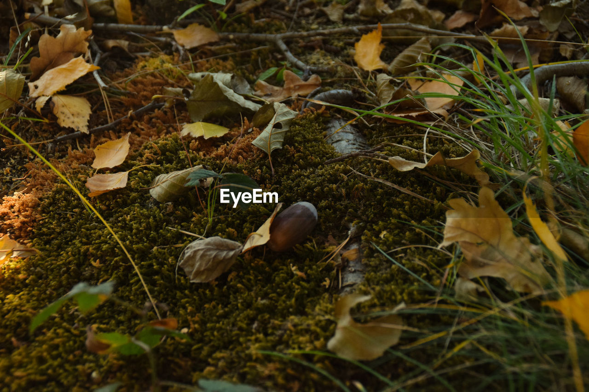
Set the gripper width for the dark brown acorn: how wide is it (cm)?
1.6 cm.

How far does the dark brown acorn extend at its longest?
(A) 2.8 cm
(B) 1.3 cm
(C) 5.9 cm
(A) 2.8 cm

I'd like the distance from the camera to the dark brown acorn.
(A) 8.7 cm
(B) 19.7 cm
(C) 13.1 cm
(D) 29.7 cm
(B) 19.7 cm

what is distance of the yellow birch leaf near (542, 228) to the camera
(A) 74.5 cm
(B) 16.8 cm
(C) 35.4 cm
(B) 16.8 cm

